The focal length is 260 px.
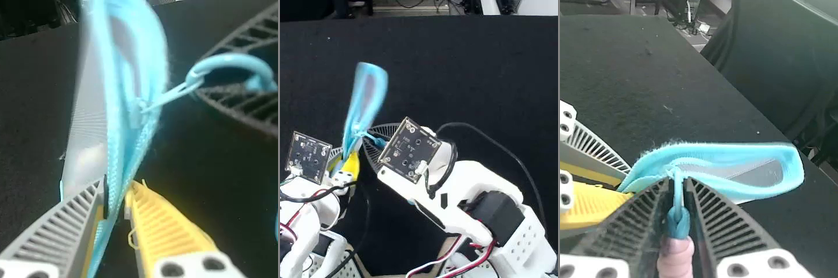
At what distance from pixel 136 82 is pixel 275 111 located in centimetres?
6.5

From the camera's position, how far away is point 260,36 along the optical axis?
0.106m

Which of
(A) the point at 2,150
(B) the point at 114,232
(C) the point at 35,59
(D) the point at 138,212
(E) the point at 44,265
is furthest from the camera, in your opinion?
(C) the point at 35,59

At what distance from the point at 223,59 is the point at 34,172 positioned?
27.9cm

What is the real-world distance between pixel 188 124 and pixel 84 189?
274 mm

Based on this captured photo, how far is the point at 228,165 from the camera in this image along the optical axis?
33.4cm

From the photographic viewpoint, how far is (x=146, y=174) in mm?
321

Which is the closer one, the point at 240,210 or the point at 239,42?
the point at 239,42

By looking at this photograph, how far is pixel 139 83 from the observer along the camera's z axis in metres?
0.130

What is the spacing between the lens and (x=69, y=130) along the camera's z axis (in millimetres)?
358

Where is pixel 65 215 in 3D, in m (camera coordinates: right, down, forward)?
(-0.027, 0.028, 0.096)

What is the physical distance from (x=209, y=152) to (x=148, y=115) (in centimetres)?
23.9

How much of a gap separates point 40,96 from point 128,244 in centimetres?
24.5

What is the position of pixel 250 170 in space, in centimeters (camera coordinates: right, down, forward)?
(13.7, 3.8, 33.1)

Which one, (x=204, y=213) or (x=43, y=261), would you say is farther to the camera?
(x=204, y=213)

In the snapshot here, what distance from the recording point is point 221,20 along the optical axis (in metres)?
0.502

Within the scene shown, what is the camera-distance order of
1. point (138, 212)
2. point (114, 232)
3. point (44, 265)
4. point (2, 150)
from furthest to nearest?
point (2, 150), point (114, 232), point (138, 212), point (44, 265)

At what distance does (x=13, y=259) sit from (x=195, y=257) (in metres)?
0.052

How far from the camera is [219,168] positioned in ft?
1.090

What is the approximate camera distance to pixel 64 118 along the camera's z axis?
368 mm

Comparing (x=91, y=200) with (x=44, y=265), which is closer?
(x=44, y=265)

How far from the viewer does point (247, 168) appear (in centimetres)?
33.3

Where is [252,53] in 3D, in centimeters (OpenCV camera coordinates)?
(4.7, -3.5, 11.0)
